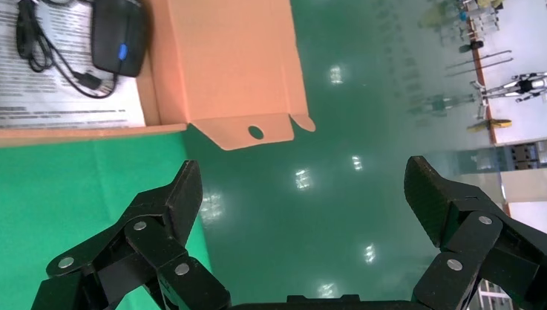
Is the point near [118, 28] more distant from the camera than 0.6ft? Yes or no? yes
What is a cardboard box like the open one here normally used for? Packing and storing things
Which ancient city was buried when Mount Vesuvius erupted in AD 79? The Roman city of Pompeii was buried by the eruption.
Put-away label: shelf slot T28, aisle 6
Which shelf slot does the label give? Slot T28
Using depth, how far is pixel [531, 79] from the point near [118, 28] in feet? Straight line: 17.0ft.
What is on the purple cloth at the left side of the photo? The cloth at the left is green, not purple, and a cardboard box sits at its upper edge.
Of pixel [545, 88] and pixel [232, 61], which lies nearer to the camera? Pixel [232, 61], by the look of it.
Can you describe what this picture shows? A black two-fingered gripper is over a shiny green floor and a green cloth, near an open cardboard box holding a black device, a cable and printed paper, with other equipment at the right edge.
